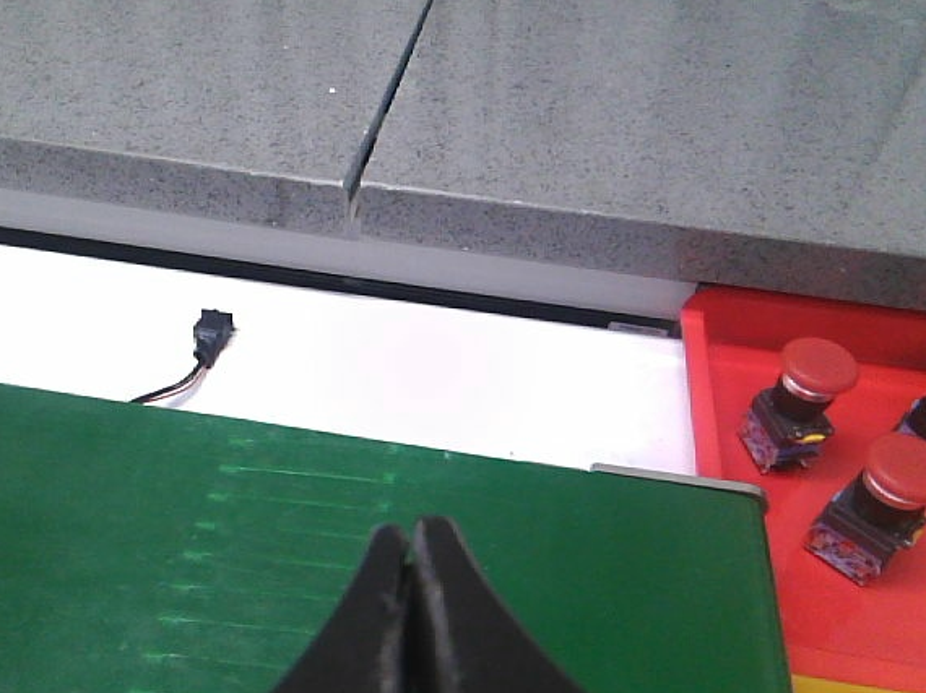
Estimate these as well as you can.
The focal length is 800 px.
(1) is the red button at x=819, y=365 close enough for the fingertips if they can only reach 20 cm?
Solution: Nope
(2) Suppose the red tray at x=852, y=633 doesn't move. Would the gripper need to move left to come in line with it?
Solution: Nope
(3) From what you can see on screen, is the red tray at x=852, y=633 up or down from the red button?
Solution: Down
